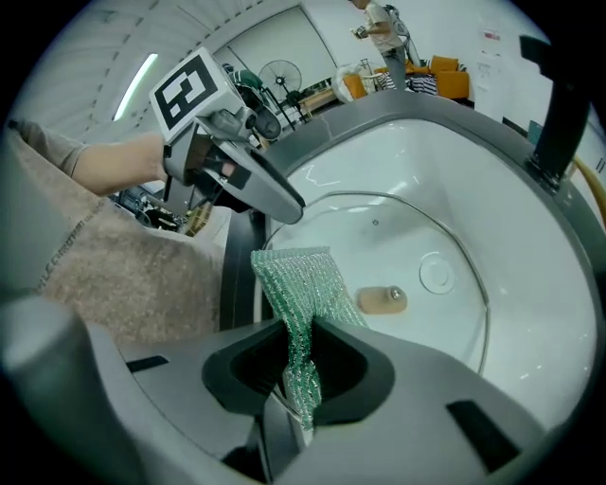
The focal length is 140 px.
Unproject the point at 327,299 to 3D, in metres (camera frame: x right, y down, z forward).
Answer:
(0.022, 0.046, 0.119)

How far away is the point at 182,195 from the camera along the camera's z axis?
114mm

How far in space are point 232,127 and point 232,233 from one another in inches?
6.60

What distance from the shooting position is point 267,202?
0.122 meters

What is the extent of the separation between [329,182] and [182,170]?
0.217 meters

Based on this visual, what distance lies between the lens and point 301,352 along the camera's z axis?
9.1 cm

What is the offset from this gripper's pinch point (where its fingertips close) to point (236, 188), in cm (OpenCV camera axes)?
(-4.8, -10.1, 0.1)

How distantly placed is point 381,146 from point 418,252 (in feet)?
0.633

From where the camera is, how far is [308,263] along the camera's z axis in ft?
0.410

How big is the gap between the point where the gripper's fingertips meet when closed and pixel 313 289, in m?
0.026

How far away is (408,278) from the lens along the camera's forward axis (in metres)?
0.190

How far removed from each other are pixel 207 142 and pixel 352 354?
0.168m

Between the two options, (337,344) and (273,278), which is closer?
(337,344)

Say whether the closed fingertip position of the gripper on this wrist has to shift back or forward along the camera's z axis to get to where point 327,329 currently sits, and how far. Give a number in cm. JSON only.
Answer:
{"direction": "back", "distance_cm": 2.3}

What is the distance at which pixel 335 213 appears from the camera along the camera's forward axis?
0.256 meters

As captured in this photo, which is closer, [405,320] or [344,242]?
[405,320]

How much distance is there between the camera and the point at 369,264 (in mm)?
225

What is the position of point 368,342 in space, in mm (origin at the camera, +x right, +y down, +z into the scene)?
(35, 50, 62)

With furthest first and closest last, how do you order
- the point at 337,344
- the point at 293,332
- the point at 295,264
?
the point at 295,264
the point at 293,332
the point at 337,344

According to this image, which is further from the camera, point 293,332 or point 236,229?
point 236,229

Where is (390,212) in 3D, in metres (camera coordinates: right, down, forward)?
(0.164, -0.063, 0.237)

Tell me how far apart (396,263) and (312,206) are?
174mm

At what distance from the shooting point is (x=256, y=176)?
10.6 centimetres

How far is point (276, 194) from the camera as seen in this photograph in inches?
4.72

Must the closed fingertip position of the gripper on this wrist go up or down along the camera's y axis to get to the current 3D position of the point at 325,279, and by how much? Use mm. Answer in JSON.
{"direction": "up", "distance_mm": 23}

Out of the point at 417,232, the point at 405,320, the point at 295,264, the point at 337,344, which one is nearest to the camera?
the point at 337,344

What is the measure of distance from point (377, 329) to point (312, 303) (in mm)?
142
